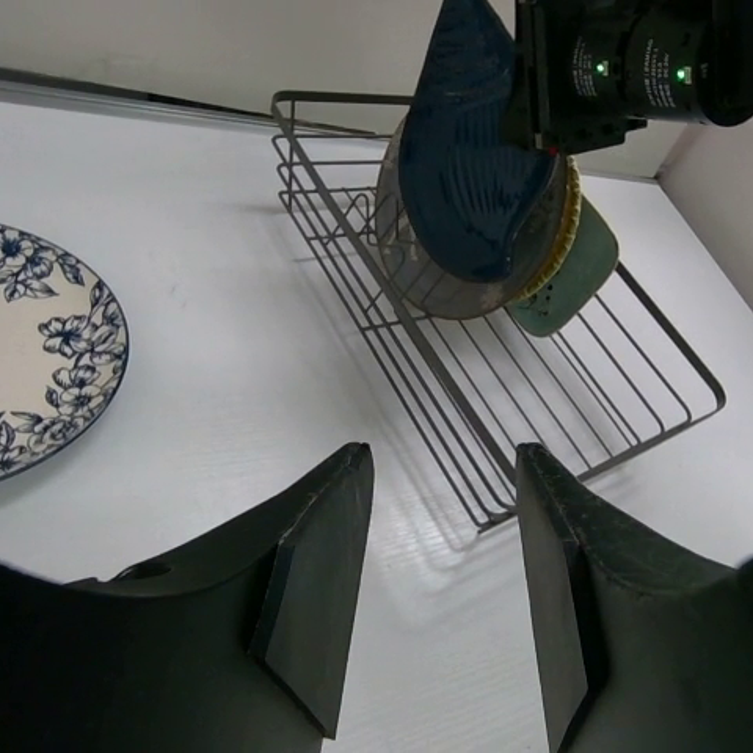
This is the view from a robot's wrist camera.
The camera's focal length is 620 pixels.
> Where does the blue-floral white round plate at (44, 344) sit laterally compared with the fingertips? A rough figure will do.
Looks like 0.28 m to the left.
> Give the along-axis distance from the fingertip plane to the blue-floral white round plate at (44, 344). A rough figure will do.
Still 0.20 m.
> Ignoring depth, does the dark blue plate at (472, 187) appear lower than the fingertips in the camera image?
No.
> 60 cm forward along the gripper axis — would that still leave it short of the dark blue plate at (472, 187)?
no
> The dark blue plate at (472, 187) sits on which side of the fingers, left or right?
The answer is right.
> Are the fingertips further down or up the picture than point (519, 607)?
The fingertips are further up in the picture.
